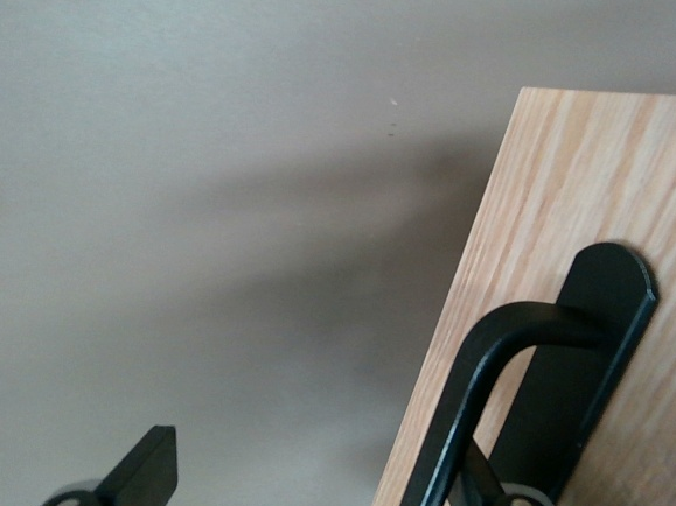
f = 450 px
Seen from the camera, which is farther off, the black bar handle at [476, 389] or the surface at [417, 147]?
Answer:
I think the surface at [417, 147].
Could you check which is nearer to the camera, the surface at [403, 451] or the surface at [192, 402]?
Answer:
The surface at [403, 451] is the nearer one.
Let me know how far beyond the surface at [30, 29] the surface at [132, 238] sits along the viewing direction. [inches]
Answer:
By about 2.1 in.
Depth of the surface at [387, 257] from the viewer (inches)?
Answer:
14.7 in or so.
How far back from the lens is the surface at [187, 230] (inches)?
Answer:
Roughly 13.4 in from the viewpoint.
